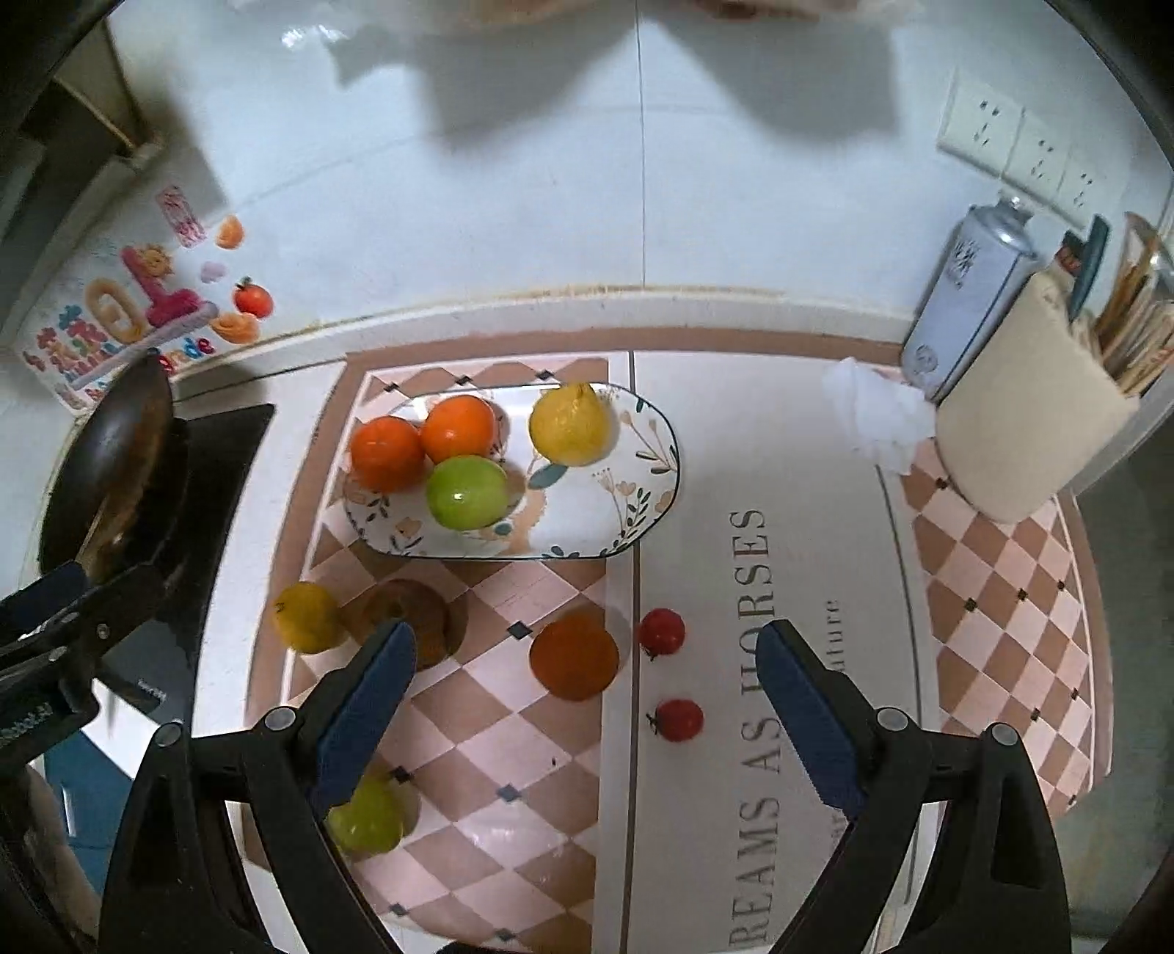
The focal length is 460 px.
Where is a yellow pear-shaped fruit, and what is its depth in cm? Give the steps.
Location: (569, 426)
Opposite edges: (561, 387), (586, 466)
Size in pixels = √((586 - 561)² + (466 - 387)²) = 83 px
Physical size ≈ 6.1 cm
Distance = focal length × physical size / size in pixels = 460 × 6.1 / 83 = 33.8 cm
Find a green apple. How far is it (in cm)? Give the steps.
Location: (467, 491)
Opposite edges: (426, 498), (508, 488)
Size in pixels = √((508 - 426)² + (498 - 488)²) = 83 px
Physical size ≈ 6.0 cm
Distance = focal length × physical size / size in pixels = 460 × 6.0 / 83 = 33.3 cm
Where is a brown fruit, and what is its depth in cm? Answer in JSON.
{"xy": [411, 609], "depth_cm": 27.1}
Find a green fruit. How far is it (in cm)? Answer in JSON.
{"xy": [365, 815], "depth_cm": 21.4}
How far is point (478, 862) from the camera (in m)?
0.233
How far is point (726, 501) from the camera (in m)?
0.345
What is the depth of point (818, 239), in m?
0.331
